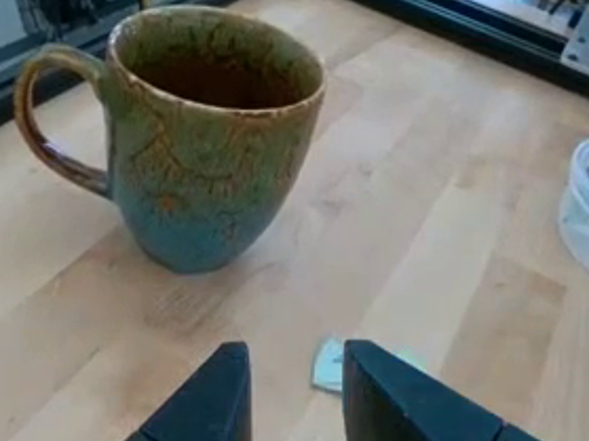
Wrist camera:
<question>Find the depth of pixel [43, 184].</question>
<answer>15.6 inches</answer>
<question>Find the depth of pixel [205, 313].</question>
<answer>13.8 inches</answer>
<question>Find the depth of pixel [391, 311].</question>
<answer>15.2 inches</answer>
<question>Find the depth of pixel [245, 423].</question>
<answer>3.3 inches</answer>
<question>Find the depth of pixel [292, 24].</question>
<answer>25.5 inches</answer>
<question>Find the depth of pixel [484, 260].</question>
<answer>17.4 inches</answer>
